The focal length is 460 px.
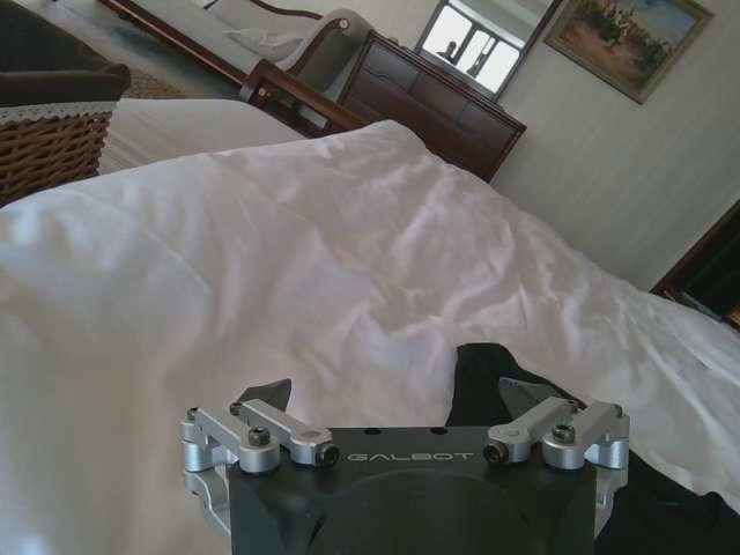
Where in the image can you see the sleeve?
(493, 374)

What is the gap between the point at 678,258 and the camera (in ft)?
11.078

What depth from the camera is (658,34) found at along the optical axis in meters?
2.918

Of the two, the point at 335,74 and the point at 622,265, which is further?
the point at 622,265

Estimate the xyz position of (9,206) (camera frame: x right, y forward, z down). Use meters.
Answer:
(-0.228, 0.284, -0.048)

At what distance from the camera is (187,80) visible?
2898 mm

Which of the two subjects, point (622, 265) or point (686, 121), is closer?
point (686, 121)

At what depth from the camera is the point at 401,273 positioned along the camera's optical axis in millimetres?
585

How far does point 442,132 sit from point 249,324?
285.3 centimetres

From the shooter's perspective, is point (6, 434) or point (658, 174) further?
point (658, 174)

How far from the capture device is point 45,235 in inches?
10.54

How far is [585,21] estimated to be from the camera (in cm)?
296.7

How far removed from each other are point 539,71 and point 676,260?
1.734m

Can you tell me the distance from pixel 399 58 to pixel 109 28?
191.4 centimetres

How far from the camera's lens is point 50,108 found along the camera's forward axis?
1.376 ft

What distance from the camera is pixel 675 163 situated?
3.161 meters

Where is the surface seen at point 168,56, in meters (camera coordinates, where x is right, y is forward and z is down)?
(-1.415, 3.135, -1.575)

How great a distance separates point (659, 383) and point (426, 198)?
541mm
